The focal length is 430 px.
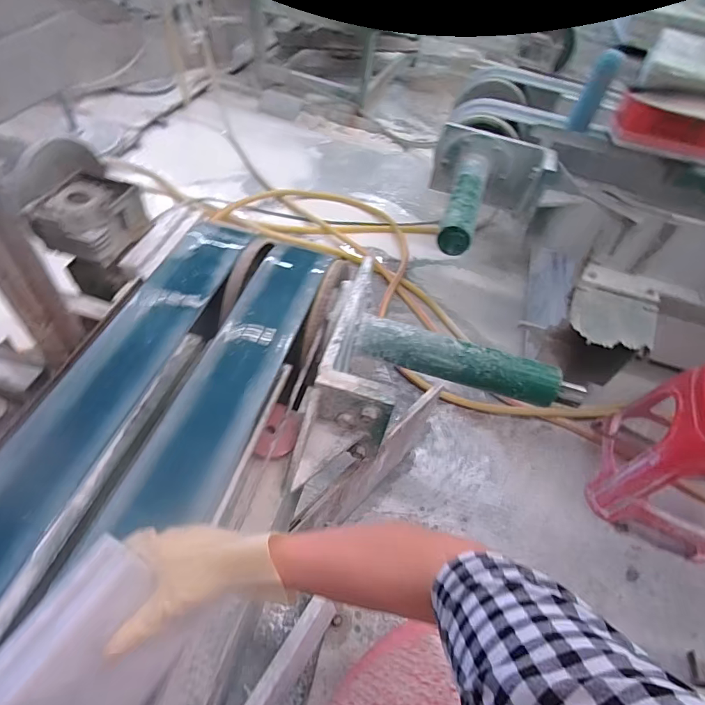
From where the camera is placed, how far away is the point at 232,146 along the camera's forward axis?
2604 millimetres

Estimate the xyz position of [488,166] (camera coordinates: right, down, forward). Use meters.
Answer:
(0.402, -0.550, 1.279)

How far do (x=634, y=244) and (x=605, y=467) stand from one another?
0.709m

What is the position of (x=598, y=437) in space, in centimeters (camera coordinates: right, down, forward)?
(85.0, 29.2, 149.4)

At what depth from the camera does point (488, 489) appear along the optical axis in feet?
4.579

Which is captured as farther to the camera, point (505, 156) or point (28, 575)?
point (505, 156)

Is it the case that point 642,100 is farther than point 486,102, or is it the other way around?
point 486,102

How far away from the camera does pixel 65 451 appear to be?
1.798ft

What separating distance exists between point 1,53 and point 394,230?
1.873 m

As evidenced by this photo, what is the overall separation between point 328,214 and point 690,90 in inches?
56.05

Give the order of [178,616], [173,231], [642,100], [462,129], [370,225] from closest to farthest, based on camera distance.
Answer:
1. [178,616]
2. [173,231]
3. [642,100]
4. [462,129]
5. [370,225]

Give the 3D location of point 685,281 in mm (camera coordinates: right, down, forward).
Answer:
(1088, -231, 1413)

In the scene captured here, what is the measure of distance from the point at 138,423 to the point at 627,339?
1408mm

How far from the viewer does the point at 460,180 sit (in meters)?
1.259

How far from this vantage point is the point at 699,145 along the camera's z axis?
1095 millimetres

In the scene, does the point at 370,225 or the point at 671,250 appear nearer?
the point at 671,250

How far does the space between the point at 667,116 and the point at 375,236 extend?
1194 mm

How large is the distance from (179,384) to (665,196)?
137.3 cm

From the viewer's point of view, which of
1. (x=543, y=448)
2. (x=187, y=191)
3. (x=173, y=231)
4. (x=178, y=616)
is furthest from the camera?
(x=187, y=191)

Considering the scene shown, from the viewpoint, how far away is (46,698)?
0.322 meters

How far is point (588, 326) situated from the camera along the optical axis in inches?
53.98

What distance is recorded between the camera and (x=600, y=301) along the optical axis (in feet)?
4.599

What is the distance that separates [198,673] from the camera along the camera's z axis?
0.428 m
